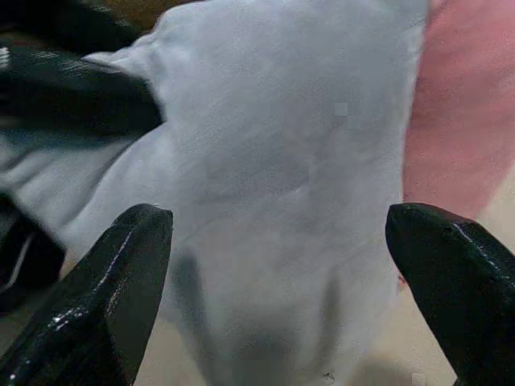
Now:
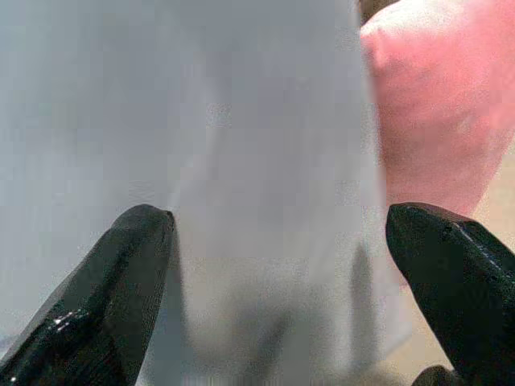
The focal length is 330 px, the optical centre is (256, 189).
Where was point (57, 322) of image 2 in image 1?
on the gripper
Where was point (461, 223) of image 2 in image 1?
on the gripper
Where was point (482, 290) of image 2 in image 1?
on the gripper
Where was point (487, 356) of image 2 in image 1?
on the gripper
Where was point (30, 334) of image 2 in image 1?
on the gripper
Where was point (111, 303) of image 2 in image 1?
on the gripper
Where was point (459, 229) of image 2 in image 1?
on the gripper
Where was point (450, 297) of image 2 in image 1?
on the gripper
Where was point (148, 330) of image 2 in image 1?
on the gripper
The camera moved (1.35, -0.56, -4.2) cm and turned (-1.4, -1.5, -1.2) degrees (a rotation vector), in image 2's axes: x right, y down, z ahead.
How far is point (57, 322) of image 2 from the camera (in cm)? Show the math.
Same point in image 1: it moves with the camera, so can't triangulate
Depth: about 5.7 cm
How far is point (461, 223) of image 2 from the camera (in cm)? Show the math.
Same point in image 1: it moves with the camera, so can't triangulate
Depth: about 7.5 cm
